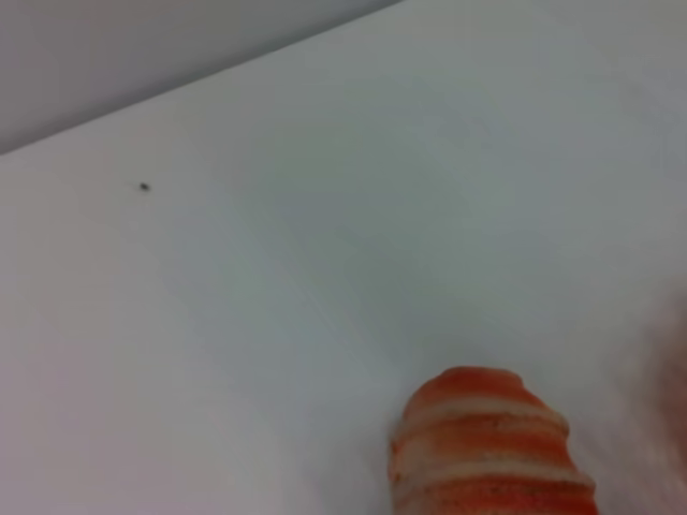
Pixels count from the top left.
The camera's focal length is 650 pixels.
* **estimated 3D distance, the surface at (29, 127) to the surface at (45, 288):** 9.7 centimeters
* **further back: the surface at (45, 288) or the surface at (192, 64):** The surface at (192, 64)
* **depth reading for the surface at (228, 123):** 34.6 centimeters
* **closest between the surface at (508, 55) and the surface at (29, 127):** The surface at (29, 127)
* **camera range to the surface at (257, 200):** 31.4 centimeters
